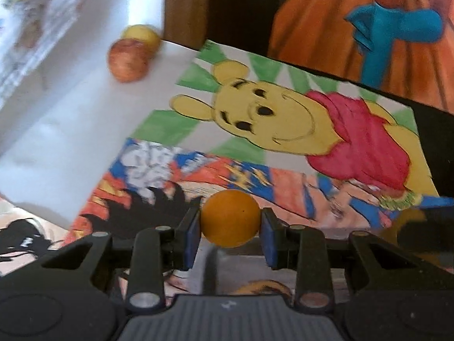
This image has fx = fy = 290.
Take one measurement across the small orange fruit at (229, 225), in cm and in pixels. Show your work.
Physical span ≈ 3.1 cm
Opposite edges: (229, 247), (231, 189)
Span in pixels = √((231 - 229)² + (247 - 189)²) = 58 px
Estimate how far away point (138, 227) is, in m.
0.23
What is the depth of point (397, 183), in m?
0.30
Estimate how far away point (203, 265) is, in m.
0.21
